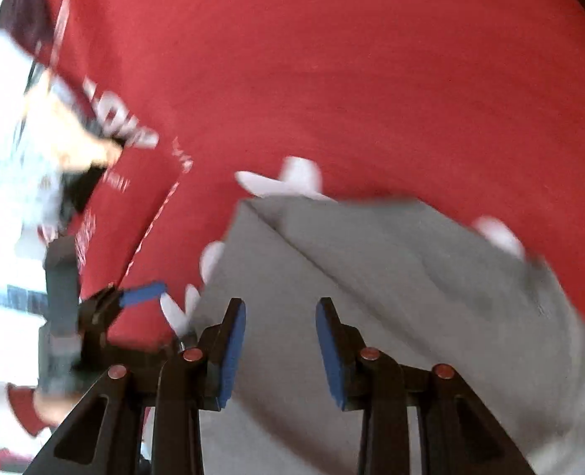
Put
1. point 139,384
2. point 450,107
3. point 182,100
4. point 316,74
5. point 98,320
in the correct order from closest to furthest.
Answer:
point 139,384 → point 450,107 → point 316,74 → point 98,320 → point 182,100

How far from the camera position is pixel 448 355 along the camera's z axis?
0.155 meters

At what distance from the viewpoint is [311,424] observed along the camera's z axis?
0.171m

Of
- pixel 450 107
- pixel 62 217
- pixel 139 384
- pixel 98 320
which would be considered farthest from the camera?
pixel 62 217

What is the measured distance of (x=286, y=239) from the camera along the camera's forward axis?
258mm

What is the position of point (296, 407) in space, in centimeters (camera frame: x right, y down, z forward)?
(0.5, 14.4, 18.3)

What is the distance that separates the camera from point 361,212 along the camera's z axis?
228 millimetres

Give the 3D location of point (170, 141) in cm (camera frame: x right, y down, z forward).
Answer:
(-21.4, -17.1, 39.3)

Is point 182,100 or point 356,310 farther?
point 182,100

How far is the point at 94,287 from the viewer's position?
485mm

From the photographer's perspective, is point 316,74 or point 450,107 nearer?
point 450,107

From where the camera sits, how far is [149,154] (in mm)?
550

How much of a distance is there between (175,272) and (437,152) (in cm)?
33.7

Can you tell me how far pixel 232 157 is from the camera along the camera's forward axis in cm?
31.4

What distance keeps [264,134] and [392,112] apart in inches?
5.42

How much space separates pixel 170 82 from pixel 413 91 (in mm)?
266

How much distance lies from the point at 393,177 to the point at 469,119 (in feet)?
0.294

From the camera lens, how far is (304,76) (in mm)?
147

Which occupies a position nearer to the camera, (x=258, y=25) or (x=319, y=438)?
(x=258, y=25)

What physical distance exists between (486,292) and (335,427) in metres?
0.162

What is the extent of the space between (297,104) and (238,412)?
0.274m

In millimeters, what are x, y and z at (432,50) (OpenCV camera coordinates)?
(69, -90, 86)

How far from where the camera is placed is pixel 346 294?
0.690 feet
